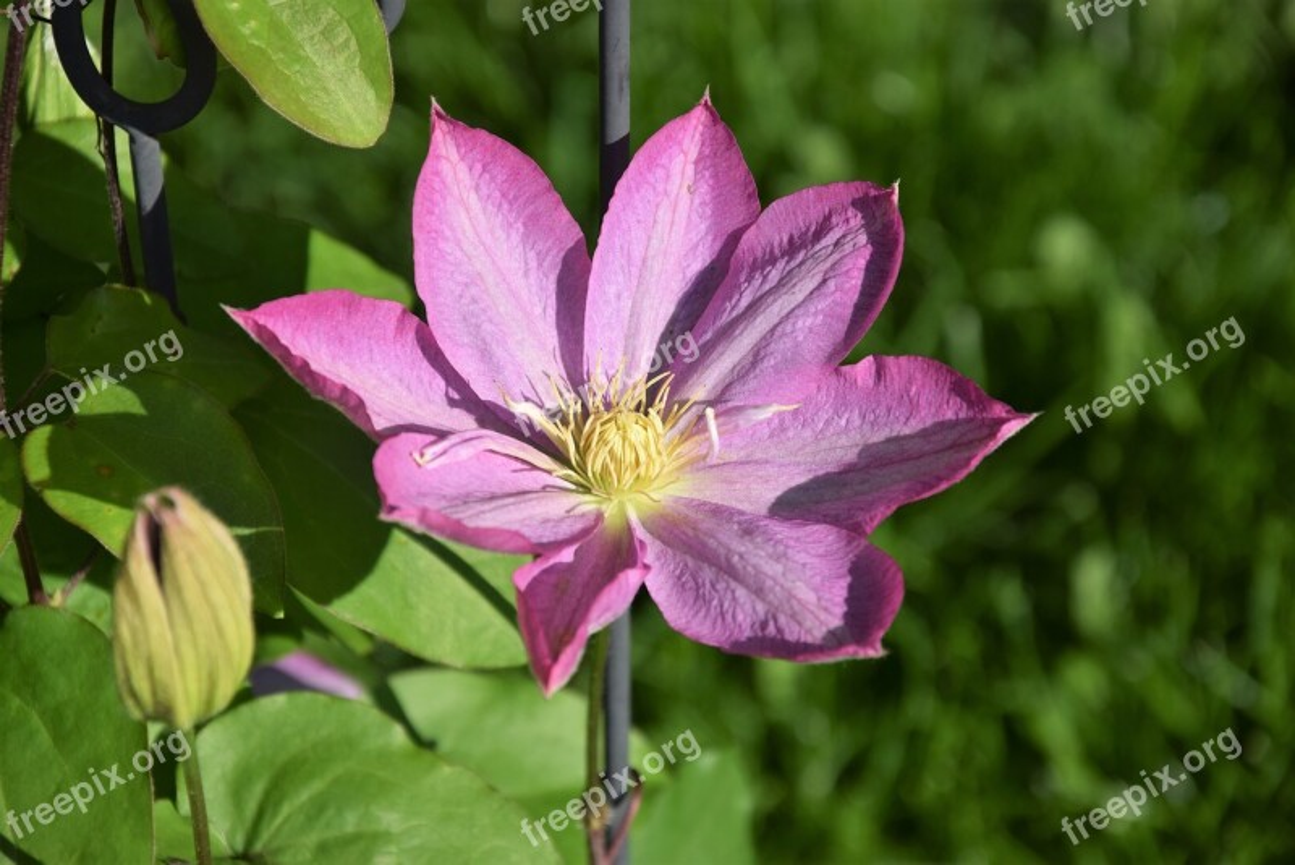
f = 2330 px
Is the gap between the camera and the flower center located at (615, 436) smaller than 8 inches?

No.

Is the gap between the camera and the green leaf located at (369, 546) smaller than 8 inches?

No.

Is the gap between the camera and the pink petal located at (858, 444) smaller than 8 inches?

No.

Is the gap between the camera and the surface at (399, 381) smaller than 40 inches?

Yes.

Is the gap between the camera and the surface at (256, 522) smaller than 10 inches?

No.

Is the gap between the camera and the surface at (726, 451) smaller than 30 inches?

Yes.

